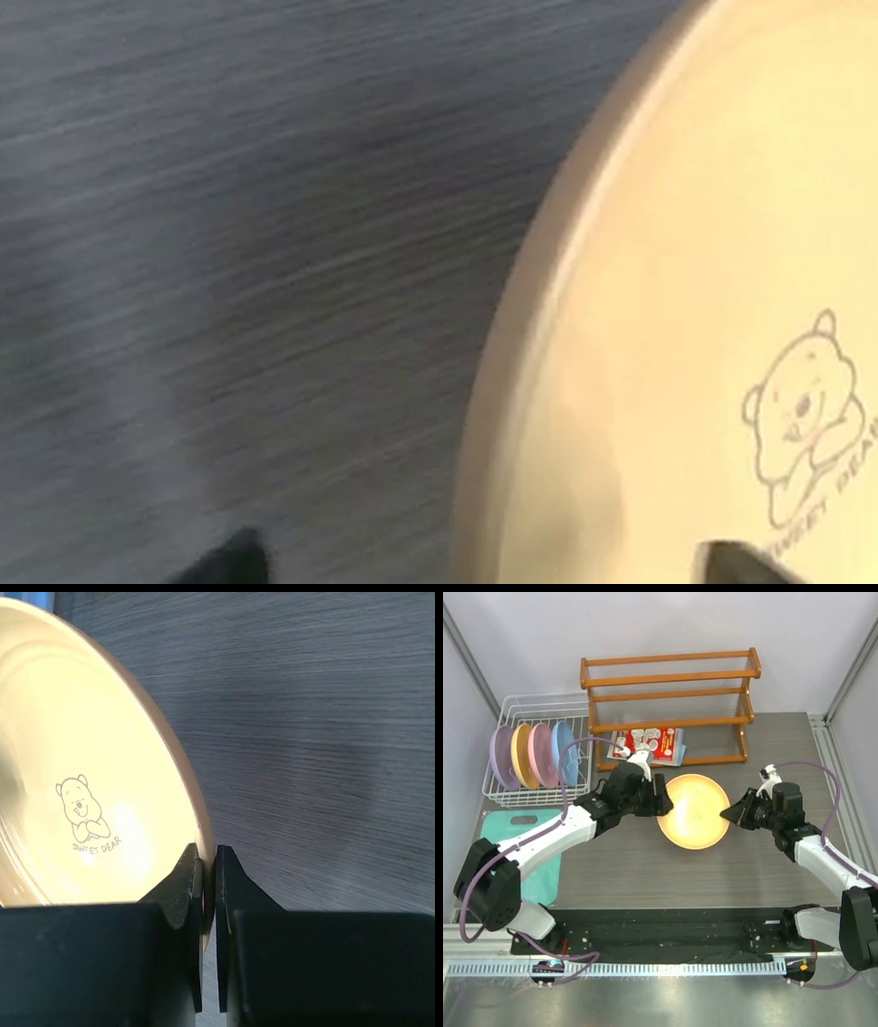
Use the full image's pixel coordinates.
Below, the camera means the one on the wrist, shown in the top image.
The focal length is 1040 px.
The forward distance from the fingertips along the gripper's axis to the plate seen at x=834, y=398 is 56 mm.
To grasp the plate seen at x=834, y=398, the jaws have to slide right.
